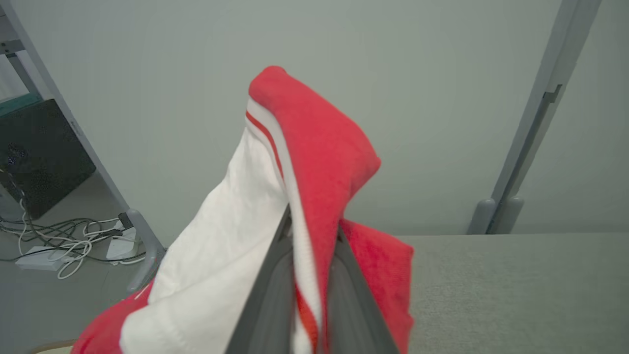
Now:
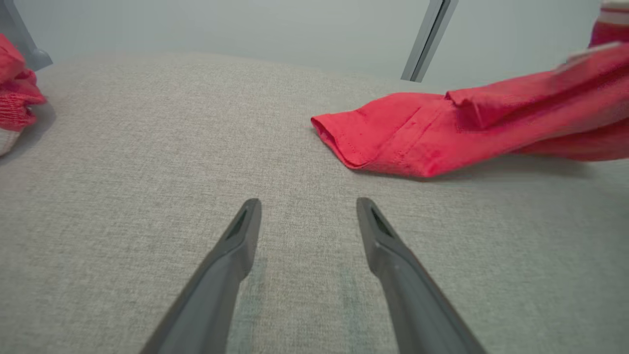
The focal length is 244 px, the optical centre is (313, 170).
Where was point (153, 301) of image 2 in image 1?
out of view
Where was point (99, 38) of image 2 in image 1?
[176, 197]
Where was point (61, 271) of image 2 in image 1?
out of view
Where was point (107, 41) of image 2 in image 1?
[183, 198]
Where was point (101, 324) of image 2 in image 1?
out of view
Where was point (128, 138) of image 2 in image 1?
out of view
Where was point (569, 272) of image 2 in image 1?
out of view
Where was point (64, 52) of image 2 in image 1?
[145, 209]
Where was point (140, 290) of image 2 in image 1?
out of view
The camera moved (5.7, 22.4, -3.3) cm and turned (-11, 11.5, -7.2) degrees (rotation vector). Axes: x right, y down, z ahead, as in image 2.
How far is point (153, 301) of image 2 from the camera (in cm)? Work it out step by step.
Same point in image 1: out of view, so can't triangulate
Depth ≈ 11.3 cm
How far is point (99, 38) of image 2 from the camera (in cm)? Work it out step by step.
Same point in image 1: (176, 197)
Lens distortion: too large to triangulate
Depth ≈ 55.2 cm
